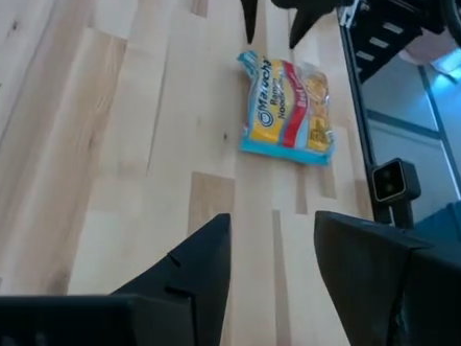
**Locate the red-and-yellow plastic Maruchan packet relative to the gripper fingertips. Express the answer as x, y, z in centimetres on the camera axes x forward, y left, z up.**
26.6, -4.2, 6.8

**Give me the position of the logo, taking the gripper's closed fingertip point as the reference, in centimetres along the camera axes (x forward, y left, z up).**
25.9, -1.8, 7.4

